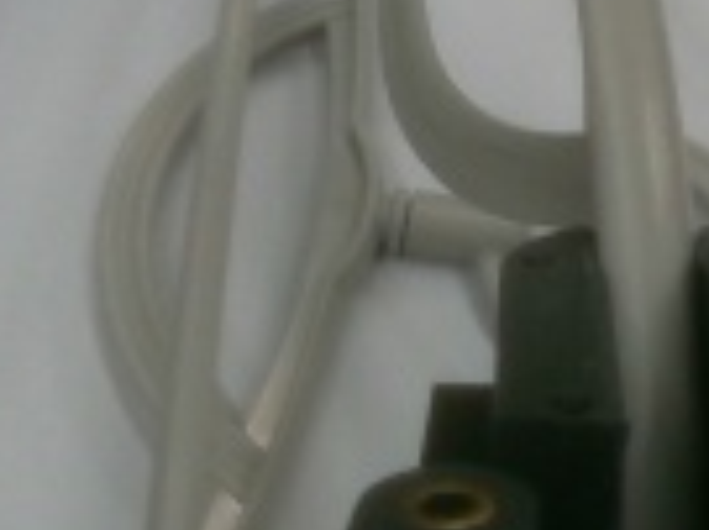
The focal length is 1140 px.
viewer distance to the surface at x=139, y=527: 196 mm
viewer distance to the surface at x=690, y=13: 271 mm
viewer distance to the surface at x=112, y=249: 223 mm
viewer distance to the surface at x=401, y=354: 216 mm
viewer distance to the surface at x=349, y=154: 236 mm
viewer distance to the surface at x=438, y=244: 221 mm
